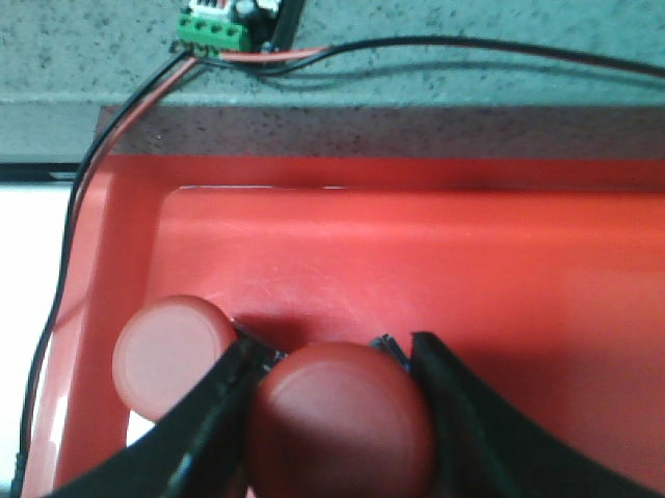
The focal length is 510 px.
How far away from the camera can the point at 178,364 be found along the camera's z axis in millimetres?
153

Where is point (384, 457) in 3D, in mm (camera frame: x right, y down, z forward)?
(9, 36, 85)

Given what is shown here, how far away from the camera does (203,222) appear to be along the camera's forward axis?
0.811ft

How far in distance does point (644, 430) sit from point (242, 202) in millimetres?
196

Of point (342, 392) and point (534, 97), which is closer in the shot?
point (342, 392)

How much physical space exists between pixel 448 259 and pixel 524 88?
96 mm

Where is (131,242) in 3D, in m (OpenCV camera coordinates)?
(-0.090, 0.002, 0.234)

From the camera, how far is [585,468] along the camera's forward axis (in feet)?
0.21

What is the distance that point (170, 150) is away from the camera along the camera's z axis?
0.637 feet

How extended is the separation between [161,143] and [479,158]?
11.6 cm

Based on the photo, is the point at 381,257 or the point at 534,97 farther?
the point at 381,257

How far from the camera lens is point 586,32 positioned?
153mm

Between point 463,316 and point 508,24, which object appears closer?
point 508,24

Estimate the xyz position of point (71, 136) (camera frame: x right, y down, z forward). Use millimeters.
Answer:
(-94, -37, 188)

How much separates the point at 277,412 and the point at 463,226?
16.4 centimetres

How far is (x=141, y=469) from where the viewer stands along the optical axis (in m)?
0.07

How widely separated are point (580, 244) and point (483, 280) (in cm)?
4.6

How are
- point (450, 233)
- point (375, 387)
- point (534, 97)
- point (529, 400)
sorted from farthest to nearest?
point (450, 233) > point (529, 400) > point (534, 97) > point (375, 387)

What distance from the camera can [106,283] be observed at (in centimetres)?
22.0

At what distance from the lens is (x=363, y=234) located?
237mm

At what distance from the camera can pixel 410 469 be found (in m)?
0.08

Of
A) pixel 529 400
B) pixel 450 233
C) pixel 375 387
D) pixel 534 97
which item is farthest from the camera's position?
pixel 450 233

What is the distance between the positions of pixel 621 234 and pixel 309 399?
7.61 inches
